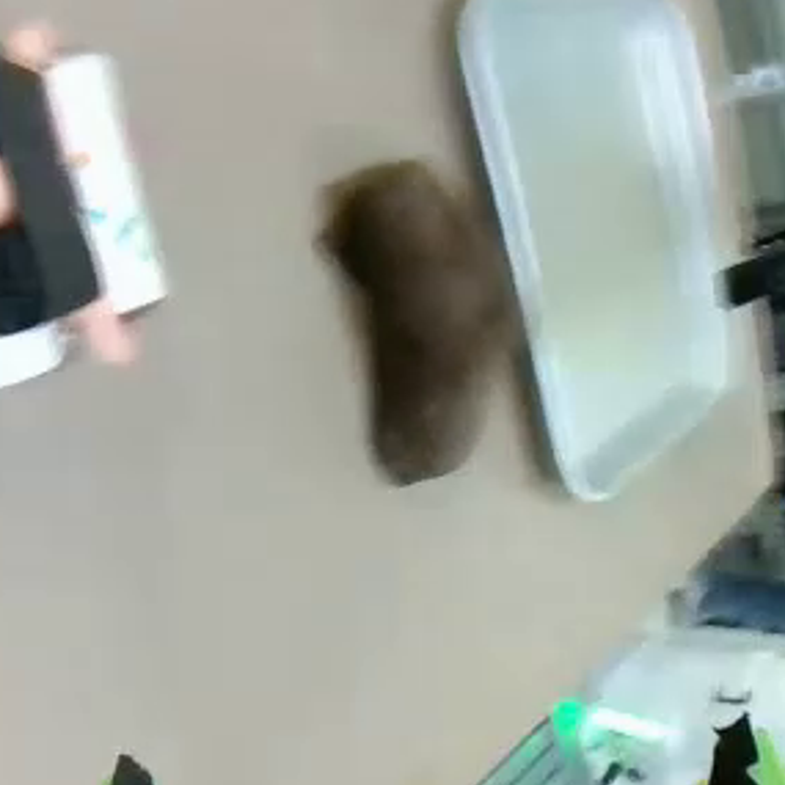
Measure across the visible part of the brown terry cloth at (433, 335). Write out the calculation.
True size ≈ 17.1 cm
Endpoints: (393, 164), (463, 462)
Size in pixels = sqrt((463 - 393)^2 + (462 - 164)^2) = 306 px
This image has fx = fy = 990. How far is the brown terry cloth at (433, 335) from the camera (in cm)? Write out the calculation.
Distance from the camera = focal length * true size / size in pixels = 990 * 17.1 / 306 = 55.3 cm
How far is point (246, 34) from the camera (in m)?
0.468
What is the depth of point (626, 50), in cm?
74.8
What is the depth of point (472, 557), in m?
0.629
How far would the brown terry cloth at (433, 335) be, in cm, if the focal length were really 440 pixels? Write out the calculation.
Distance from the camera = focal length * true size / size in pixels = 440 * 17.1 / 306 = 24.6 cm
